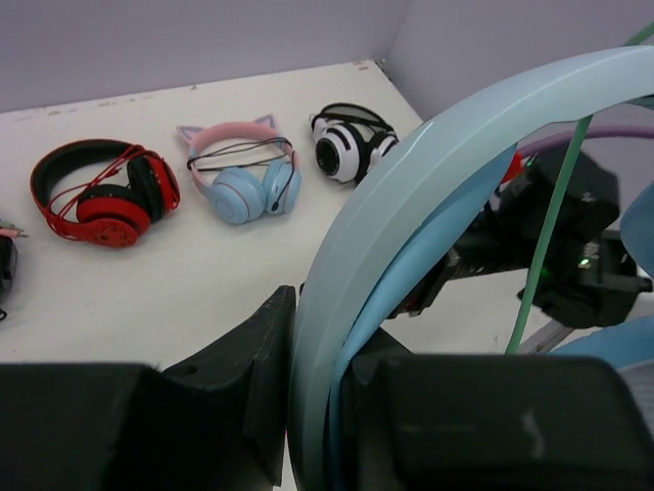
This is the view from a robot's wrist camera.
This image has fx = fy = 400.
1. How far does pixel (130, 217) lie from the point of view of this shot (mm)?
504 millimeters
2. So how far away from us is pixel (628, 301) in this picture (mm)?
304 millimeters
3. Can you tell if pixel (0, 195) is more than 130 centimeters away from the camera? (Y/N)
N
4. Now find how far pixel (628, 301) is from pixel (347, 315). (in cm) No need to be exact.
32 centimeters
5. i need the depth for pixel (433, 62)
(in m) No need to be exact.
0.88 meters
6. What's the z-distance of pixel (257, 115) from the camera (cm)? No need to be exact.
75 centimeters
